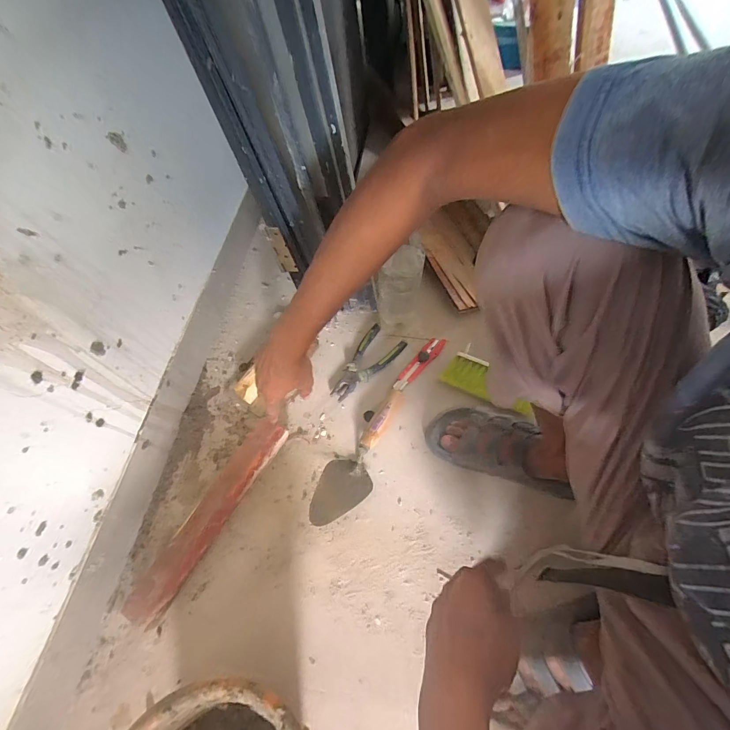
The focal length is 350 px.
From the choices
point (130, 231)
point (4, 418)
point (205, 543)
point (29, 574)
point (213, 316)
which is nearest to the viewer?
point (4, 418)

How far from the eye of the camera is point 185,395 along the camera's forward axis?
2.250 feet

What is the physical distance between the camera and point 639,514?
35.1cm

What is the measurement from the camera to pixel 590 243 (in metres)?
0.21

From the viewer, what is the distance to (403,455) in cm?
64.1

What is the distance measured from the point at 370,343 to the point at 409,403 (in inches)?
6.08

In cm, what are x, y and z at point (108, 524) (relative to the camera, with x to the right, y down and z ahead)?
(-39.4, 24.5, 53.4)

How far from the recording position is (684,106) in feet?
0.55

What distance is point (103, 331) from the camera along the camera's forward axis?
1.600ft

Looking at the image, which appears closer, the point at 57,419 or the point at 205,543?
the point at 57,419

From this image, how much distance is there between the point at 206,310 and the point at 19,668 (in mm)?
581

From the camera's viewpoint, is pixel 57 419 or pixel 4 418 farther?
pixel 57 419

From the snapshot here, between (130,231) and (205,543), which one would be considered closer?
(130,231)

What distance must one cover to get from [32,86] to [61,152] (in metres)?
0.06

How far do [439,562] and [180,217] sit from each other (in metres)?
0.73

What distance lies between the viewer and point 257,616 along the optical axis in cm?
54.5

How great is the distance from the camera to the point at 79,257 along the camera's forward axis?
43.6 centimetres

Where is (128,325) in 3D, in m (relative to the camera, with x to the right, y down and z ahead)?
(-0.361, -0.060, 0.531)

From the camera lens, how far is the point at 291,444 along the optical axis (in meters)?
0.66

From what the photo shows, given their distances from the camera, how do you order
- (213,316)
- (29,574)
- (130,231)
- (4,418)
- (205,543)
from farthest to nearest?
(213,316)
(205,543)
(130,231)
(29,574)
(4,418)

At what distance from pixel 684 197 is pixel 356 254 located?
0.789 ft

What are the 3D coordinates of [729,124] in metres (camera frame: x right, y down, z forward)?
(0.166, -0.109, 0.158)

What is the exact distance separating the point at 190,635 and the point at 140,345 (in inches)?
17.93
